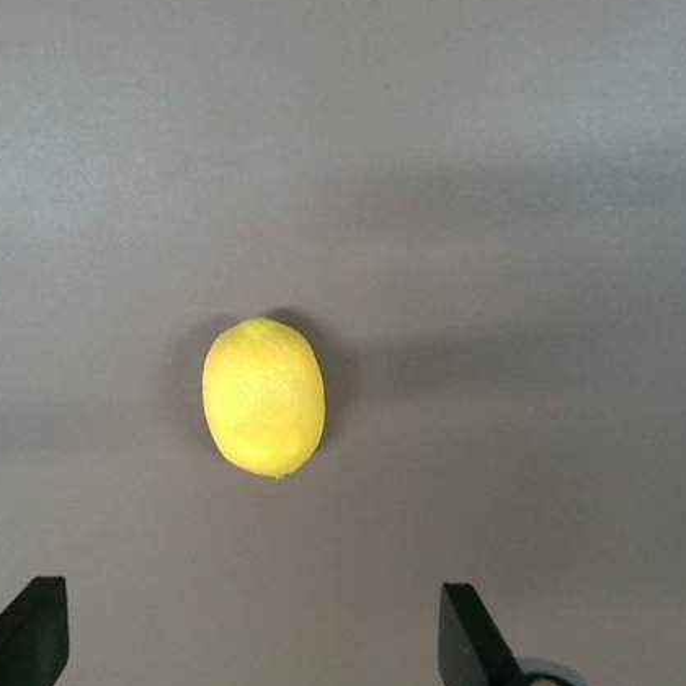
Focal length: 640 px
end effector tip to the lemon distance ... 15 centimeters
